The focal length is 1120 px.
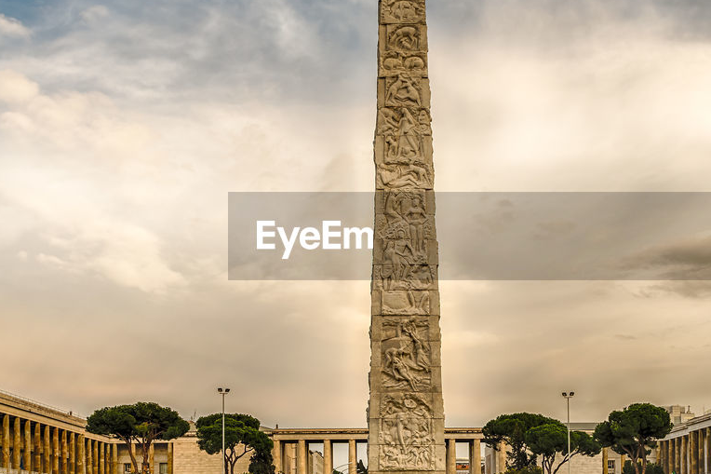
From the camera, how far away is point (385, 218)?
4643 cm

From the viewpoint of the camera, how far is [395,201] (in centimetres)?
4641

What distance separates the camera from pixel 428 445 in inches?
1787

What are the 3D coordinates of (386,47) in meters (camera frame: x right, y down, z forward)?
(1.34, -8.06, 47.92)

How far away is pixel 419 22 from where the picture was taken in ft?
158

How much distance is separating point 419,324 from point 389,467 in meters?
5.89

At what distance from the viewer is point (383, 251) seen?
4631 cm

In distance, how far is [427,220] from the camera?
46.2m

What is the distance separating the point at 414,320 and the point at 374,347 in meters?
1.97

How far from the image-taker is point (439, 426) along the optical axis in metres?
45.7

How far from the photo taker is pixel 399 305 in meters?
46.0

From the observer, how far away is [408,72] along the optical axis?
47.6 m

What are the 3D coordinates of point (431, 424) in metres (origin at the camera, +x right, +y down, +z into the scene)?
(3.08, 7.56, 45.35)

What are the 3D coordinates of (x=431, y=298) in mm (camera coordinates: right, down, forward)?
(3117, 2512, 45940)
